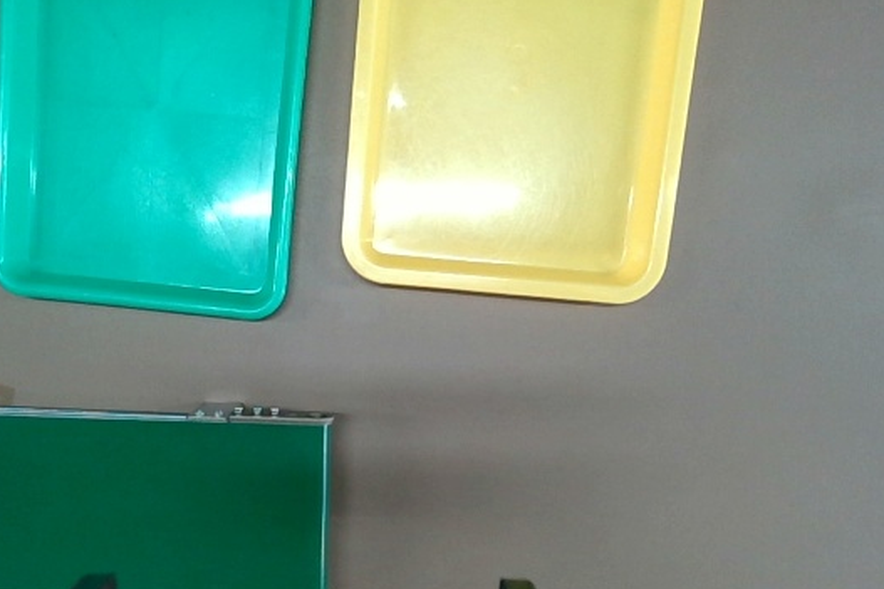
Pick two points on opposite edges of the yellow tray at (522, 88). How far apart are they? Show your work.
Actual span ~ 26.7 cm
Edges: (352, 104), (683, 130)
Span in the image = sqrt((683 - 352)**2 + (130 - 104)**2) = 332 px
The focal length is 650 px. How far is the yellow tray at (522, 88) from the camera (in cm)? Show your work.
Distance from the camera = focal length * actual span / span in the image = 650 * 26.7 / 332 = 52.3 cm
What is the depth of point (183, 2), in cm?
53.7
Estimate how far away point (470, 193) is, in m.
0.548
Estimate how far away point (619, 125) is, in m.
0.537
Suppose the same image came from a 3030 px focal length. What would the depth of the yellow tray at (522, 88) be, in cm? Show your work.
Distance from the camera = focal length * actual span / span in the image = 3030 * 26.7 / 332 = 243.7 cm
